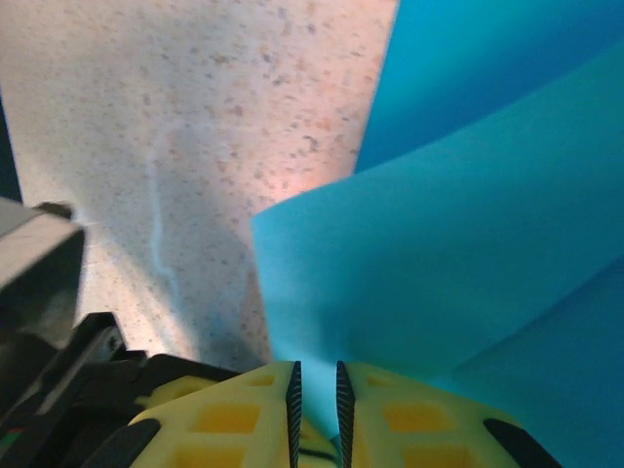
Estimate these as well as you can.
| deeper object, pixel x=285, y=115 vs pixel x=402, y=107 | Pixel x=285, y=115. |
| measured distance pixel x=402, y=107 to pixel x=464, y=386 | 6 cm. |
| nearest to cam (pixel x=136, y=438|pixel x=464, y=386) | Pixel x=136, y=438. |
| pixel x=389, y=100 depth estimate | 9 cm. |
